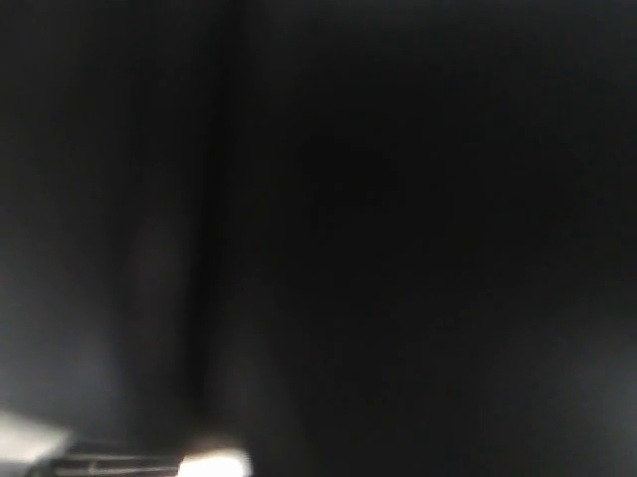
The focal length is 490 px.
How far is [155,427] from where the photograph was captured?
0.165ft

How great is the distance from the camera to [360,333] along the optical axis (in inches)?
1.96

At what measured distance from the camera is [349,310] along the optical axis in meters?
0.050

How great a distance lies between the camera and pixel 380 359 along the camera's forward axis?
0.164 feet

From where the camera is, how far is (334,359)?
5.0 centimetres

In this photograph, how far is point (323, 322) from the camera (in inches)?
1.96

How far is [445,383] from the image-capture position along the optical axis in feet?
0.165

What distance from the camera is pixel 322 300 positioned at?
0.050 m
